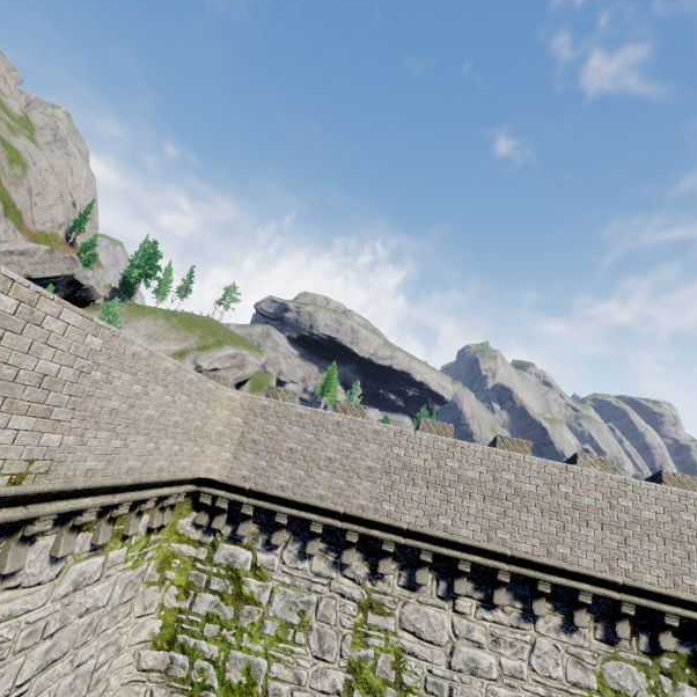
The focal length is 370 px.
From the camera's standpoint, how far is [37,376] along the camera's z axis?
4829mm

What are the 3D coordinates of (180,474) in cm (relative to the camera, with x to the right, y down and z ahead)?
(-423, 316, 923)

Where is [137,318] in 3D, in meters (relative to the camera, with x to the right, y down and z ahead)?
(-27.47, -3.76, 47.53)

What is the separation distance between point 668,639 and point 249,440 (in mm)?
11752

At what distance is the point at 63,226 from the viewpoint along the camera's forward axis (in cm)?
6478

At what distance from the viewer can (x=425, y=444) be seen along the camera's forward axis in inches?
416

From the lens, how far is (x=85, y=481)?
6.05m

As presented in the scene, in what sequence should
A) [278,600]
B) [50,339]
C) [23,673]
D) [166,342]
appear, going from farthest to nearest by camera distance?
[166,342]
[278,600]
[23,673]
[50,339]

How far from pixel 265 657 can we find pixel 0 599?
6.66 m

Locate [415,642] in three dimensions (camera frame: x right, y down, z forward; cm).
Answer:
(170, 755, 961)

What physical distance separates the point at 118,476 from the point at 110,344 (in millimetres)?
2650

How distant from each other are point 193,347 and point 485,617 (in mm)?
46866

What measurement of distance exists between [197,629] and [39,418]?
8.15m

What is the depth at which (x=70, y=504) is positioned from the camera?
5.94m

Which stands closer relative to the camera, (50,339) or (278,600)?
(50,339)

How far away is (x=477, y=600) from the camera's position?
9.84 m

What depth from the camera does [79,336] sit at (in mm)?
5363

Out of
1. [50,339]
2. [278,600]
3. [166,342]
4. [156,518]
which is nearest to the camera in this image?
[50,339]

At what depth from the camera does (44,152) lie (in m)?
72.3

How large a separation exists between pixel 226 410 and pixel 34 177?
78.8 meters

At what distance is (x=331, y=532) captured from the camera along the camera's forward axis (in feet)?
34.2

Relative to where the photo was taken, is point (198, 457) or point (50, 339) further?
point (198, 457)

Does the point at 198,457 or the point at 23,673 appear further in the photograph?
the point at 198,457
